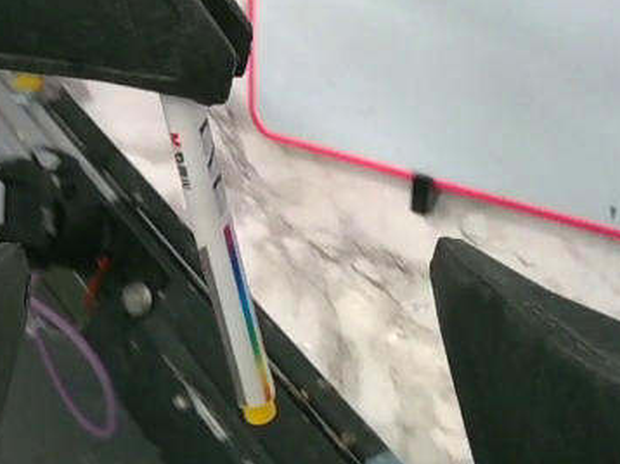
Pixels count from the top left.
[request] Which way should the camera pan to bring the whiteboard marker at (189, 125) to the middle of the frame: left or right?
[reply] Left.
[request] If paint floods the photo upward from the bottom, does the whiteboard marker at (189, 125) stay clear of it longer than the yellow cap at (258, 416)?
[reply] Yes.
